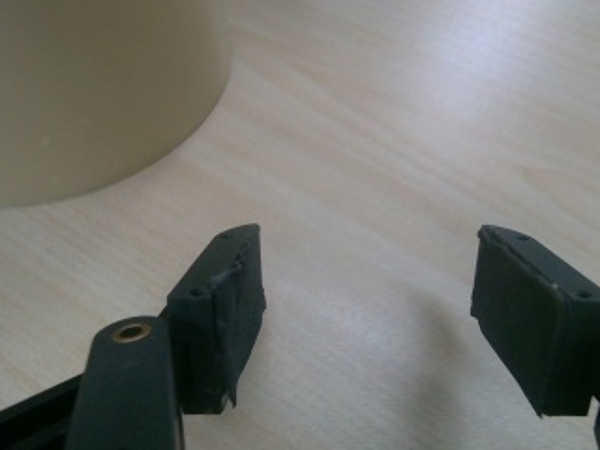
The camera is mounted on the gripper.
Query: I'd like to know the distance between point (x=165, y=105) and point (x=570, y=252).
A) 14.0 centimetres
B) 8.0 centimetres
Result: A
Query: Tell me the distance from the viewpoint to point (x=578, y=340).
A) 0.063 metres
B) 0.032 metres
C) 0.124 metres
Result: A
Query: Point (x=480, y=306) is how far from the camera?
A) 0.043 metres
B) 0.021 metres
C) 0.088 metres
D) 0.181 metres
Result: C
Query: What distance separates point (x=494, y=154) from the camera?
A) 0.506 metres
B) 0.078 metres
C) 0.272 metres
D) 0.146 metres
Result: D
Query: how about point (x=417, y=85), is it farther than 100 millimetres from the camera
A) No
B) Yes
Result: B
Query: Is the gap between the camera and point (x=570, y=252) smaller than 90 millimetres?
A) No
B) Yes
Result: A
